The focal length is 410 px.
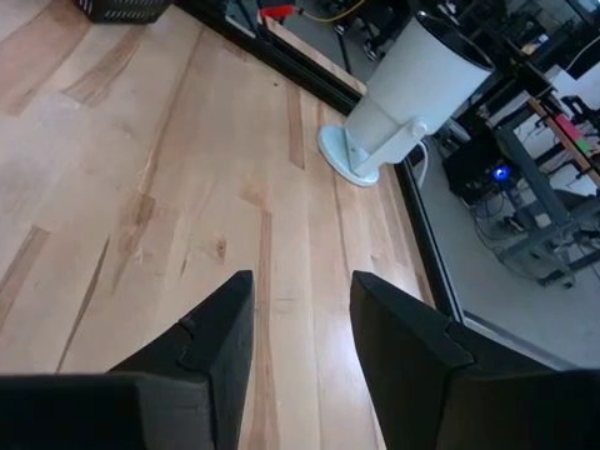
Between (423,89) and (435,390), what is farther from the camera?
(423,89)

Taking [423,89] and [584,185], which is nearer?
[423,89]

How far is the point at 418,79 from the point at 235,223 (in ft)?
0.847

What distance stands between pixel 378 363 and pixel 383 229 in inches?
17.11

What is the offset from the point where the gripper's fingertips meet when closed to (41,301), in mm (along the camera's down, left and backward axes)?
(25, 148, -108)

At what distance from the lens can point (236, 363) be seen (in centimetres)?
7.5

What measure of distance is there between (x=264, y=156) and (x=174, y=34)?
0.193 m

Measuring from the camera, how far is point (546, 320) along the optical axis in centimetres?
295.3

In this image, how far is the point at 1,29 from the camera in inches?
12.26

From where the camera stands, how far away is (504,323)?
8.360 feet

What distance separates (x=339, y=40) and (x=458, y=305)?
3661 millimetres

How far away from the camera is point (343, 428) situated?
299mm

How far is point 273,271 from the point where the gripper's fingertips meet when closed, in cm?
24.1

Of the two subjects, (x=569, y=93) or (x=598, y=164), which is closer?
(x=598, y=164)

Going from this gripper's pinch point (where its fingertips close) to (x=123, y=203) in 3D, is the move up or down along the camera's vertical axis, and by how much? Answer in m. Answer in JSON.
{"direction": "up", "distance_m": 0.034}

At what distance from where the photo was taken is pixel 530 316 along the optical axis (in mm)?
2830

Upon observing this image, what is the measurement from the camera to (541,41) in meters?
3.728

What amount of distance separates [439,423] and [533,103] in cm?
402.8

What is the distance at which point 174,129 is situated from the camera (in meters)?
0.376

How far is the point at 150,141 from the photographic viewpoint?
34.5cm

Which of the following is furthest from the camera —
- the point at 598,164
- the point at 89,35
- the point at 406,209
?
the point at 598,164

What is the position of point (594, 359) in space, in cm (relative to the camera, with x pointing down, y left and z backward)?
(96.2, -210.1, -304.2)

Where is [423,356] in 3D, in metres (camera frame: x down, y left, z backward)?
(0.022, -0.021, -0.070)

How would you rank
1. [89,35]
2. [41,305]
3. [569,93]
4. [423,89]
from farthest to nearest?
[569,93]
[423,89]
[89,35]
[41,305]

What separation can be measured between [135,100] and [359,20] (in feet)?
13.503

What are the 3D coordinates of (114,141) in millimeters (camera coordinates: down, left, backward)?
(-67, 151, -319)

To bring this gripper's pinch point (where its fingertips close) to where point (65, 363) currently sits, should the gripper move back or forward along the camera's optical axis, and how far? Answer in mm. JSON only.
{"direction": "forward", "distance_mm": 99}
